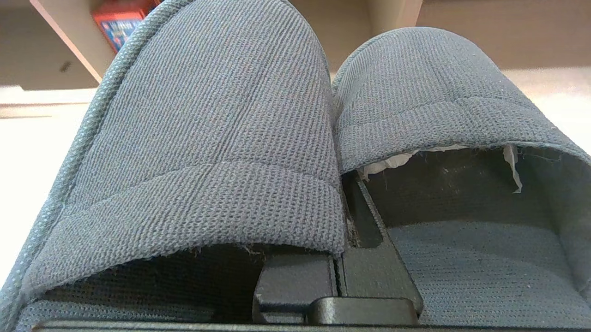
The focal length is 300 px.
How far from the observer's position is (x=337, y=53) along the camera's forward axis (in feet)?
3.016

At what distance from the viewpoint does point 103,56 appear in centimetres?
81.8

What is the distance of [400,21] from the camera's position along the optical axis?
64.4 cm
